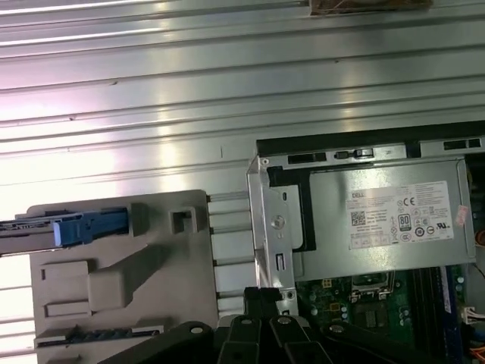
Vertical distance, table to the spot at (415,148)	16 cm
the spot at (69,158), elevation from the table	0 cm
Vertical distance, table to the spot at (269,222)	17 cm
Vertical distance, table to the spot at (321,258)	15 cm
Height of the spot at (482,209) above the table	4 cm
